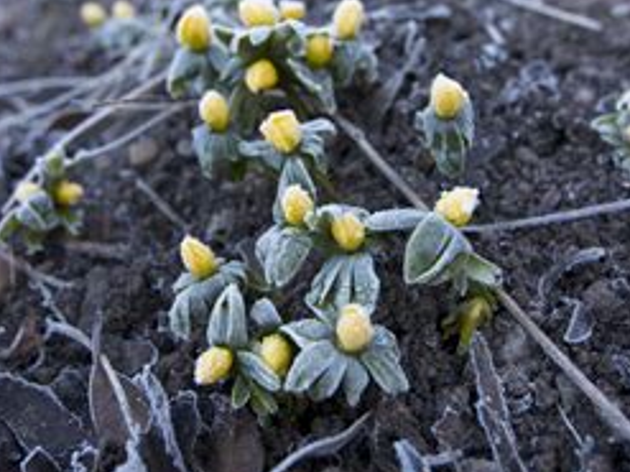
1. For a 0.2 m opening, is the cluster of buds @ (x=266, y=82) narrow enough?
Yes
2. What's the z-distance of the thin branch @ (x=585, y=213) from the camera?
0.358 m
3. Determine the distance from the thin branch @ (x=585, y=213) to the rosette of leaves @ (x=243, y=350).
0.154 m
